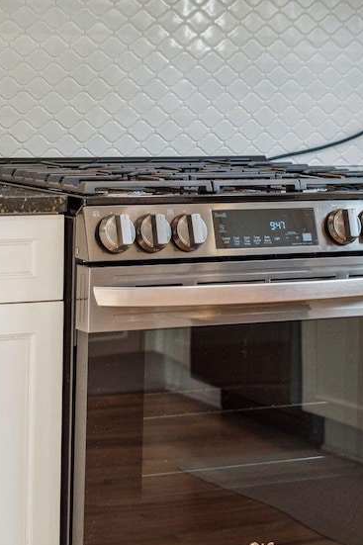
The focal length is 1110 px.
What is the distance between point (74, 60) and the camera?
104 inches

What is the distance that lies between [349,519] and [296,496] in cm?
15

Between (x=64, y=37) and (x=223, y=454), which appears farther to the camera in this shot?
(x=64, y=37)

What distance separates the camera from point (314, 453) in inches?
88.1

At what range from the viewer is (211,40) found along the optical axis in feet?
9.10

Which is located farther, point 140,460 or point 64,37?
point 64,37

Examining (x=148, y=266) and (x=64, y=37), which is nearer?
(x=148, y=266)

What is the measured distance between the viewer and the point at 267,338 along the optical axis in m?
2.16

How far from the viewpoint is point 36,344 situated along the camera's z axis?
2.06m

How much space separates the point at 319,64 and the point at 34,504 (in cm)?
143

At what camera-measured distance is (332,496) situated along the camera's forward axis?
226 centimetres

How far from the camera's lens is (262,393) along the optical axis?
2.17 meters

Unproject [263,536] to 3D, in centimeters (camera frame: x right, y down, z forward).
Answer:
(16, 51, 220)

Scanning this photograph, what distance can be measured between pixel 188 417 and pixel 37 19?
106cm

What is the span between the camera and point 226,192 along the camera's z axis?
6.96ft

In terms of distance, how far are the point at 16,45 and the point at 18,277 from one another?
2.57 feet

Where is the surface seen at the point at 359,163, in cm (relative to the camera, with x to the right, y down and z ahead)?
(49, -30, 301)

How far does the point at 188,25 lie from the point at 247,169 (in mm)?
494

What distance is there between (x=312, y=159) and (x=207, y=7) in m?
0.50

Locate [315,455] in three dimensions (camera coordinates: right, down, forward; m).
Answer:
(0.27, 0.37, 2.24)

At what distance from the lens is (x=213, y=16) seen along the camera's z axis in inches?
109
